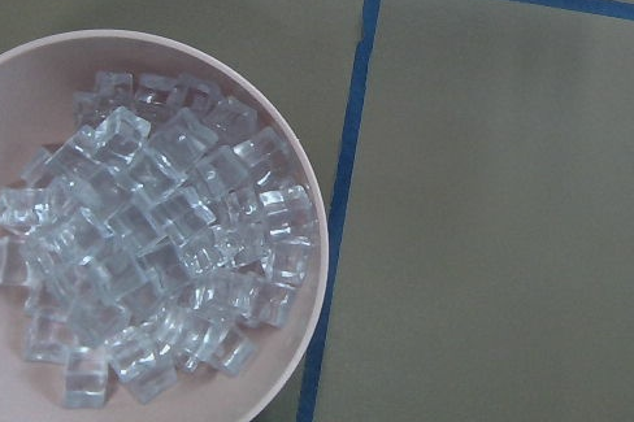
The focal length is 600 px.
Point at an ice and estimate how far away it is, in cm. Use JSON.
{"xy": [86, 374], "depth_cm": 31.2}
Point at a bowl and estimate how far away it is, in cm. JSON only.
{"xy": [22, 90], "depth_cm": 29.6}
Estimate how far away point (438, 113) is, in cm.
37.0
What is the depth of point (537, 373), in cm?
37.3
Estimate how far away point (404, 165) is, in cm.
37.0
